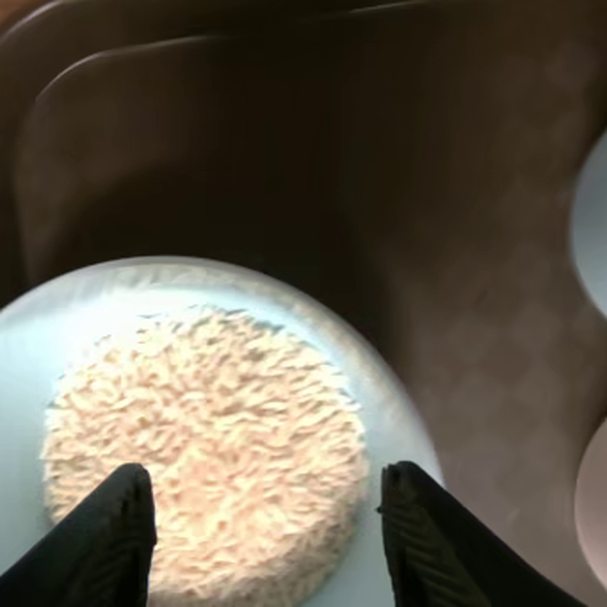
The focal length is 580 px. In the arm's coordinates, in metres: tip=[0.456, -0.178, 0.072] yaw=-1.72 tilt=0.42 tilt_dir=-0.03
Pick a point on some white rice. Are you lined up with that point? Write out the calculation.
White rice: pixel (202, 396)
Spot straight below the gripper: (276, 399)
Error right in the image ~ -0.020 m
Error up in the image ~ 0.001 m
Image right, in the arm's axes = (cos(yaw), sin(yaw)) = (cos(-1.72), sin(-1.72)) = (-0.149, -0.989)
Image up, in the arm's axes = (-sin(yaw), cos(yaw)) = (0.989, -0.149)
Move = error right * image right + error up * image up = -0.020 * (-0.149, -0.989) + 0.001 * (0.989, -0.149) = (0.004, 0.020) m
Target = tip + move = (0.456, -0.178) + (0.004, 0.020) = (0.460, -0.158) m
Length of the move = sqrt(0.004**2 + 0.020**2) = 0.02040 m
Lined up (within 0.02 m)? 0.02040 >= 0.02, so no
